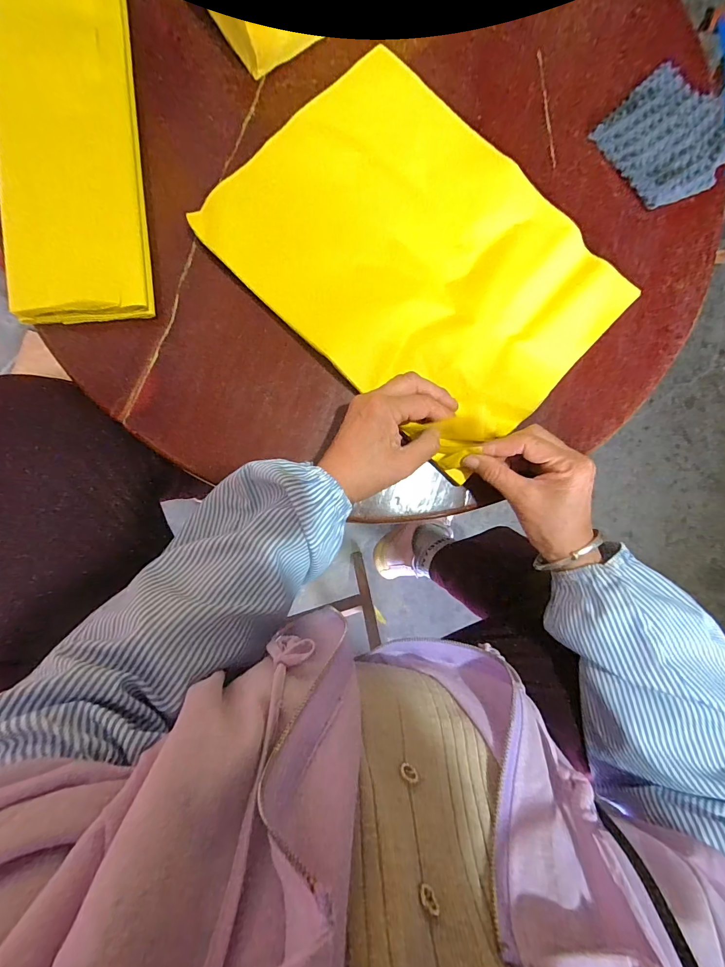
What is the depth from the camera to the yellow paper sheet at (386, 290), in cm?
36.2
